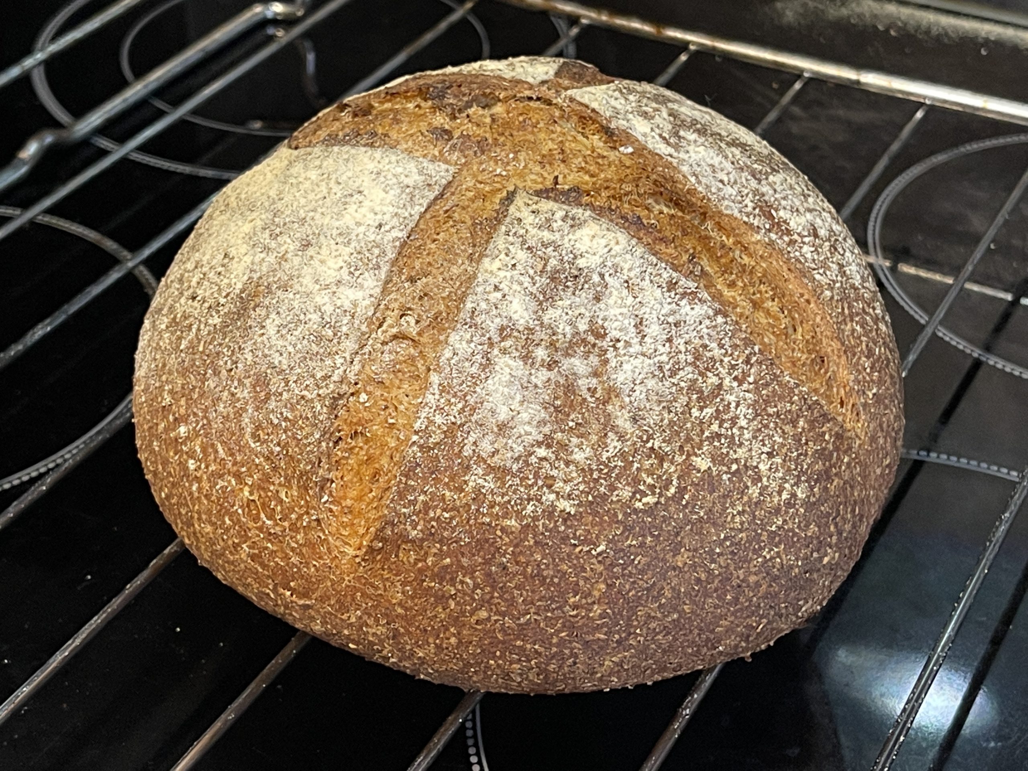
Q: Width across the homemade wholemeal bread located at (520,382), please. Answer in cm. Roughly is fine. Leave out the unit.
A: 22
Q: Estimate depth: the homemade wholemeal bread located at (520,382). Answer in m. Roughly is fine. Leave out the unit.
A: 0.48
